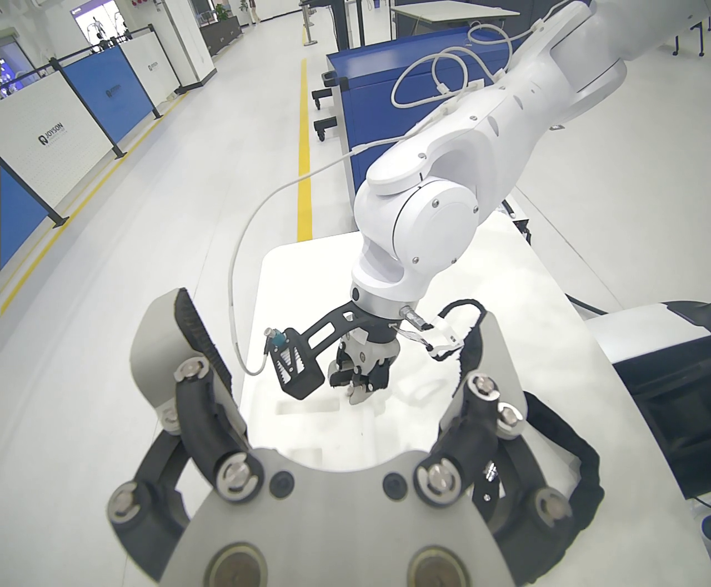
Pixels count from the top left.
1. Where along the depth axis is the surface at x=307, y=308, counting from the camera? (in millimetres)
547 millimetres.
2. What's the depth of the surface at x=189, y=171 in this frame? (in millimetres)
2513 millimetres.
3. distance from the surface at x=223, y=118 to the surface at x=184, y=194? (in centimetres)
172.1 centimetres.
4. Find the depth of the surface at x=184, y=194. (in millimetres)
2251 millimetres.
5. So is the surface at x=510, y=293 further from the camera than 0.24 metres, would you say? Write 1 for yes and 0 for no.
1
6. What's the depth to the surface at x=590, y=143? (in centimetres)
174.0 centimetres.
